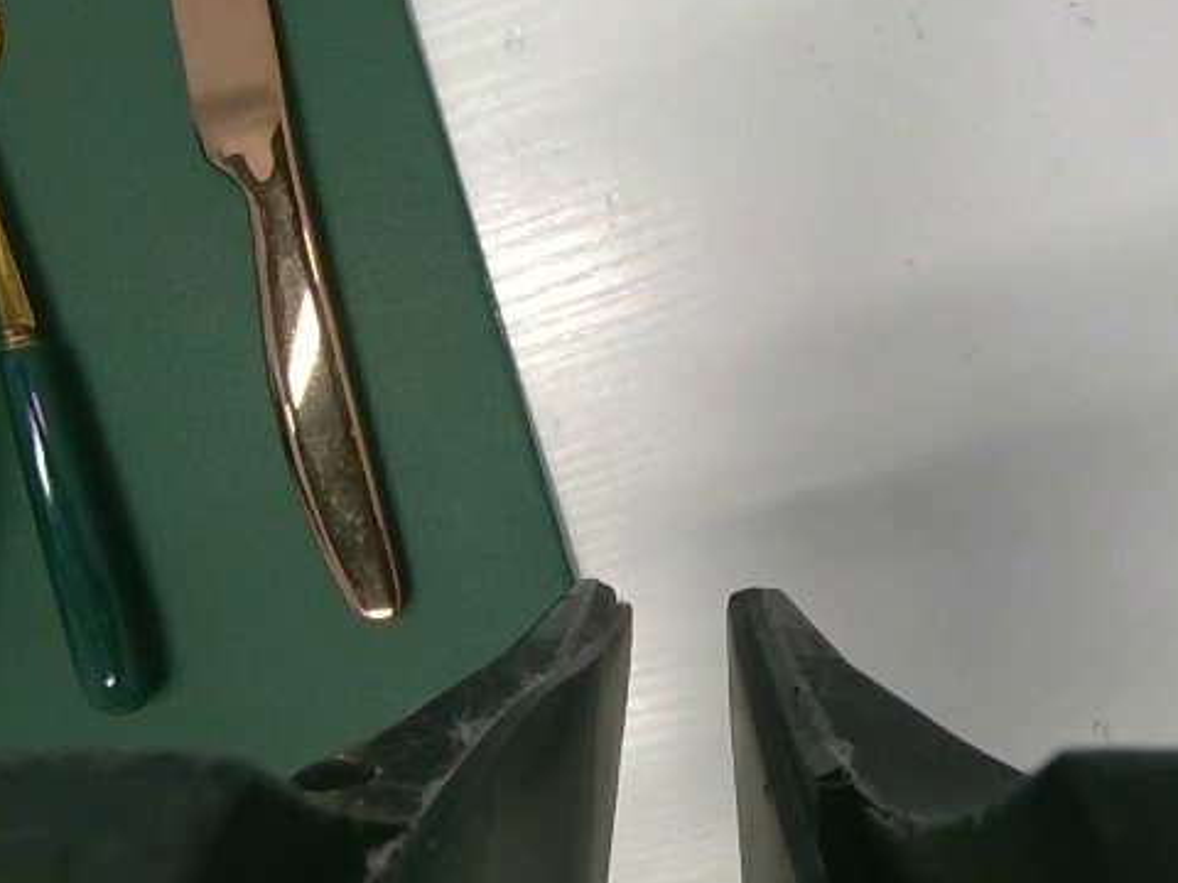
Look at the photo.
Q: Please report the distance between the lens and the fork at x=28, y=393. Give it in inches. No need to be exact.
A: Approx. 8 in
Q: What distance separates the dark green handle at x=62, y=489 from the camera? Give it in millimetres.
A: Approx. 201 mm
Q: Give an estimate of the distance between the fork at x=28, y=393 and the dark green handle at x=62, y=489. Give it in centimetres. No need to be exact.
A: Approx. 2 cm
